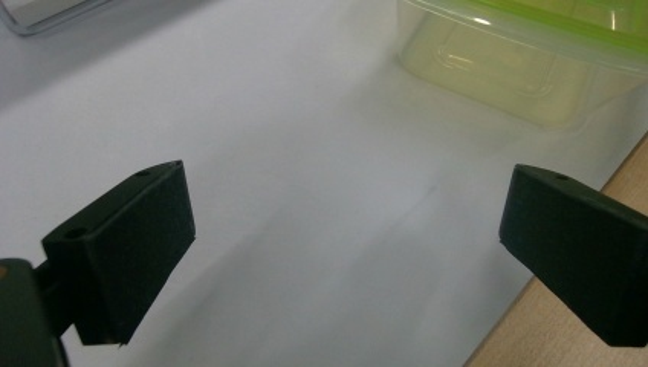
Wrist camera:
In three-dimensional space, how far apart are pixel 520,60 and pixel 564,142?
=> approx. 2.0 inches
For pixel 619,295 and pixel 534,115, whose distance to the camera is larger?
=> pixel 534,115
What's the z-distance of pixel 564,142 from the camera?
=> approx. 5.6 inches
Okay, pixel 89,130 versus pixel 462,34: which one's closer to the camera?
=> pixel 89,130
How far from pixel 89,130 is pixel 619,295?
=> approx. 7.4 inches
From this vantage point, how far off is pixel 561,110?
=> approx. 6.0 inches
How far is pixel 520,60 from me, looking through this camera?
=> approx. 6.6 inches
